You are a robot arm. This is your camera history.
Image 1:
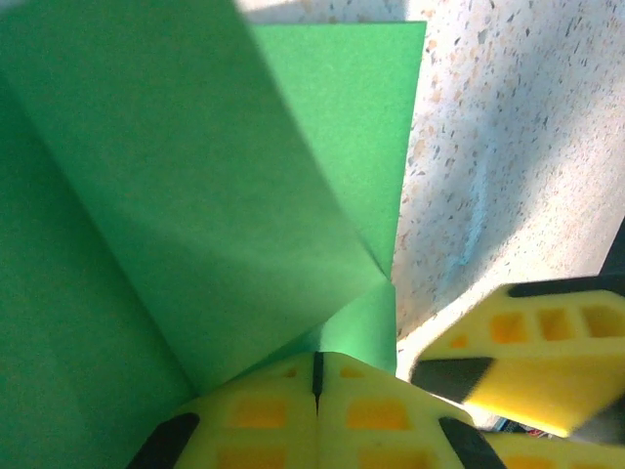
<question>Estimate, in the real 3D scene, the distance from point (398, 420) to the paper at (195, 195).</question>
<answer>About 49 mm</answer>
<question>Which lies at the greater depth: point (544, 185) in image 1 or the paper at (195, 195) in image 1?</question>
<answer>Point (544, 185) in image 1</answer>
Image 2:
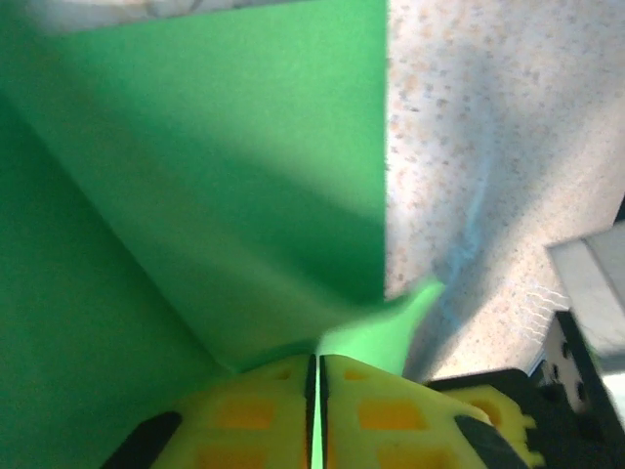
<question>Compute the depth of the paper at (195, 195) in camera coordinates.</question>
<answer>About 60 mm</answer>
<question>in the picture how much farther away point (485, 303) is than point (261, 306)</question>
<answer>About 135 mm</answer>
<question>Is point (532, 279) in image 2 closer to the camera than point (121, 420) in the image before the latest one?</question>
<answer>No</answer>
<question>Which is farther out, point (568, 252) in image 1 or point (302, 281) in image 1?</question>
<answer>Point (568, 252) in image 1</answer>
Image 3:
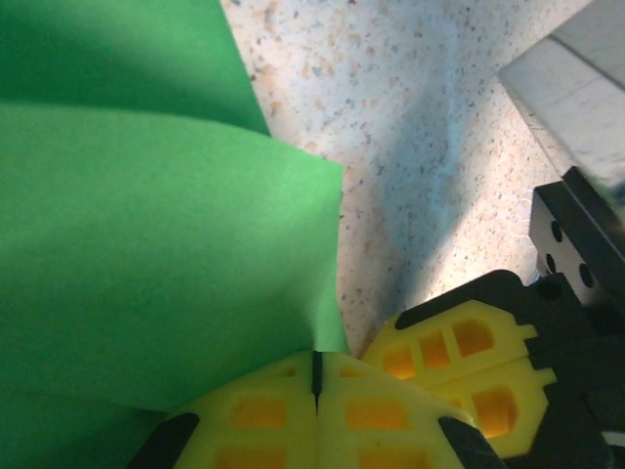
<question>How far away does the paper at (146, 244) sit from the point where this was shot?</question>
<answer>About 54 mm</answer>
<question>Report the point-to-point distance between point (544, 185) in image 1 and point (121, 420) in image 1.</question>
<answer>About 191 mm</answer>
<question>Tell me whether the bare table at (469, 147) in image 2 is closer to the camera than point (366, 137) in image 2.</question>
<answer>No</answer>
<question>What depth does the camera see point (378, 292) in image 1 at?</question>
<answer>About 103 mm</answer>
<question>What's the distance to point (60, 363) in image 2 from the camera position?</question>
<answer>About 52 mm</answer>
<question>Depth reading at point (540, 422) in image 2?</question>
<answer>About 125 mm</answer>
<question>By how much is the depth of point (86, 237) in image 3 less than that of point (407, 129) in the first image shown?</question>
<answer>35 mm</answer>
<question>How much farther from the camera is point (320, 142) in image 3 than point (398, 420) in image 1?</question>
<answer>21 mm</answer>
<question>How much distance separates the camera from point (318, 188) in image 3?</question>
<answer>About 84 mm</answer>
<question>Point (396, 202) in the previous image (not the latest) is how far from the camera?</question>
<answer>About 111 mm</answer>
